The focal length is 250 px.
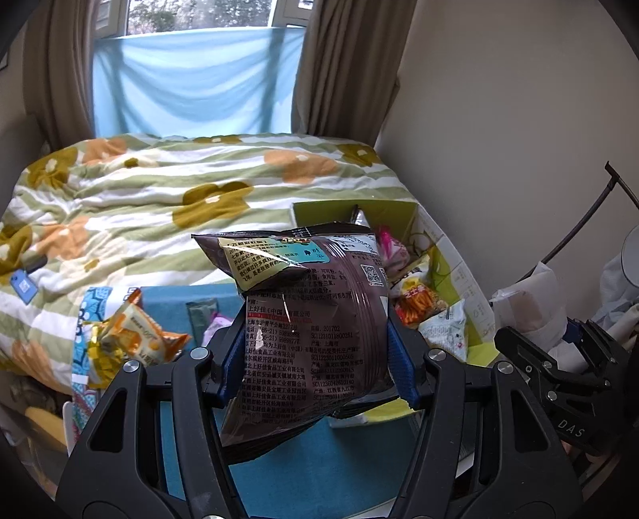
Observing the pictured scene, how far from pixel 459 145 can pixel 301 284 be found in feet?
3.307

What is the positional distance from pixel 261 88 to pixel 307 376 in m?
1.413

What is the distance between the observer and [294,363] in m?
0.087

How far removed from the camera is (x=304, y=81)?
1.011m

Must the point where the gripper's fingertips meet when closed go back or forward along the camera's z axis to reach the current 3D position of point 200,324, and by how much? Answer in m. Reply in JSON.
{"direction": "forward", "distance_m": 0.180}

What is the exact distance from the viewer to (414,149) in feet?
3.511

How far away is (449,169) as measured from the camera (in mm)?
885

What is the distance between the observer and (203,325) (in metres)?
0.310

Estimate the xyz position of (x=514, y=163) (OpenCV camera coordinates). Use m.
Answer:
(0.648, -0.274, 0.593)

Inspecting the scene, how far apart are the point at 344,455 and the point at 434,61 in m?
1.352

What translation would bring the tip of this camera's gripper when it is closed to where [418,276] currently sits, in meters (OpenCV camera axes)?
(0.149, 0.012, 0.215)

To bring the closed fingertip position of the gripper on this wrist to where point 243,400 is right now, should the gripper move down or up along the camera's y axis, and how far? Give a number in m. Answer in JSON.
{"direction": "down", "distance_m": 0.025}

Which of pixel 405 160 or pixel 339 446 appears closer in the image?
pixel 339 446

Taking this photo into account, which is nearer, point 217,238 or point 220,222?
point 217,238

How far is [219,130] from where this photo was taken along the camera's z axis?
1195 mm

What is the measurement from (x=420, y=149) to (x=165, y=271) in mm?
1123

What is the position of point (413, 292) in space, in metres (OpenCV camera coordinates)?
(0.135, 0.067, 0.331)

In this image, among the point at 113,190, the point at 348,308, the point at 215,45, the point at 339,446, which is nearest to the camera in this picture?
the point at 348,308

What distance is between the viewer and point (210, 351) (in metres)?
0.075

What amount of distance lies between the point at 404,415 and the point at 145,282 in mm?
594

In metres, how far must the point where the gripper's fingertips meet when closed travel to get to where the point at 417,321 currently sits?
0.247

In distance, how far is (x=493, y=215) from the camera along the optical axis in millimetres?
710

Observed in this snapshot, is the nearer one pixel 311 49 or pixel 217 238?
pixel 217 238

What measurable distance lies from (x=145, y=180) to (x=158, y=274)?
408mm

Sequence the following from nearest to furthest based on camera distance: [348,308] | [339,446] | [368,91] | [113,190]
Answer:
[348,308] < [339,446] < [113,190] < [368,91]

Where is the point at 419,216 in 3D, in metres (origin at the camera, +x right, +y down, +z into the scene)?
(0.177, -0.052, 0.411)

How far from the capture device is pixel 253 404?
0.078 metres
